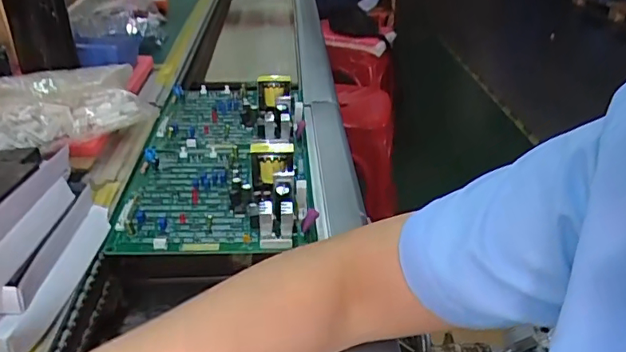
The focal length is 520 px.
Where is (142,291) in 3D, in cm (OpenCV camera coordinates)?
(-17.3, 11.7, 53.2)

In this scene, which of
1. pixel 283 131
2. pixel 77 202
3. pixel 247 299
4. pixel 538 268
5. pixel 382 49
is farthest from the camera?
pixel 382 49

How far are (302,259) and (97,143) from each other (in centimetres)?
34.0

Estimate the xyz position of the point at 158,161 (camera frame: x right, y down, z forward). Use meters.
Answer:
(-0.173, -0.017, 0.586)

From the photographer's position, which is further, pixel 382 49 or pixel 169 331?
pixel 382 49

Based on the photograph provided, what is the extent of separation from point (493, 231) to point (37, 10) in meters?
0.555

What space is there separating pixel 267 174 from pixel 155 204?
11.5 centimetres

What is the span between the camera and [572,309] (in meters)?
0.224

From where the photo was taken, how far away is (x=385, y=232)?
0.325 metres

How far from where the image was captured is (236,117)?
69.2cm

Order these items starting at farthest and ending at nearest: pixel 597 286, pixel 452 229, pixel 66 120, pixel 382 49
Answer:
pixel 382 49
pixel 66 120
pixel 452 229
pixel 597 286

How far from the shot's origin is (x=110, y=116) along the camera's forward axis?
58.2 cm

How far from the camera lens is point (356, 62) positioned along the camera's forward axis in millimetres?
2041

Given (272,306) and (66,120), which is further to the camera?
(66,120)

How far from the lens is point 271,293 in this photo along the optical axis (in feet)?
1.016

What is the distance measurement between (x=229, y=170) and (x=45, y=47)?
0.267m

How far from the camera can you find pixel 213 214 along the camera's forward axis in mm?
505

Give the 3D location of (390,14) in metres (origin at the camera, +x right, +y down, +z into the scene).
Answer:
(0.387, -0.809, 2.630)

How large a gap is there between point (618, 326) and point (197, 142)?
50.4 centimetres

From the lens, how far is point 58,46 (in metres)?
0.614

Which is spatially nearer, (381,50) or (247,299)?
(247,299)

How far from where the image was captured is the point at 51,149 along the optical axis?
533 millimetres

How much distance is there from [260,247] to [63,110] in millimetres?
279
